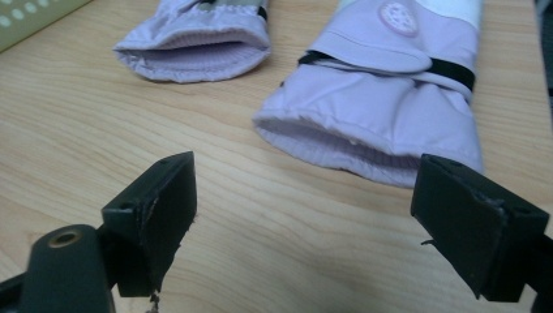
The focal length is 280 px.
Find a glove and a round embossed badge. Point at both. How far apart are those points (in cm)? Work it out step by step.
Glove: pixel (202, 42), depth ≈ 20.3 cm
Round embossed badge: pixel (397, 16), depth ≈ 18.4 cm
Difference in the image plane ≈ 13.2 cm
Depth difference = 20.3 − 18.4 = 1.9 cm
Straight-line distance = √(difference in the image plane² + depth difference²) = √(13.2² + 1.9²) = 13.3 cm
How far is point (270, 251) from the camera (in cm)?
13.6
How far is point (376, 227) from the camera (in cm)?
13.8
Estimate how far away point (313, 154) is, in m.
0.16
